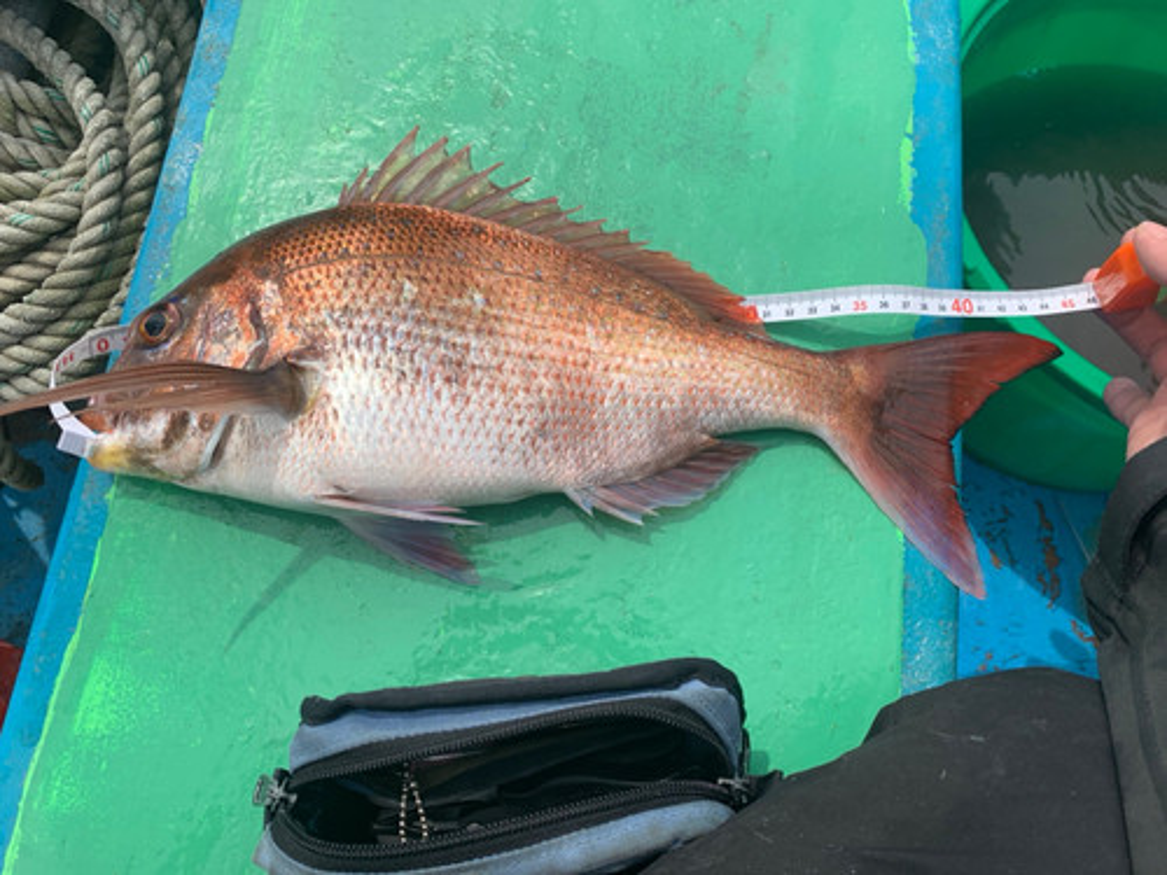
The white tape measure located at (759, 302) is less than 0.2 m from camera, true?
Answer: no
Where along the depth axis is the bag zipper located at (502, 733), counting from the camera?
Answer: 41.3 cm or so.
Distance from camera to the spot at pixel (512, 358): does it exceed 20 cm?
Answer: yes
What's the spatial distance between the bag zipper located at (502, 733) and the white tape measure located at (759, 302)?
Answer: It's about 25.8 cm.
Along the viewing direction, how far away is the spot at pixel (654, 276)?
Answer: Looks like 53.0 cm.
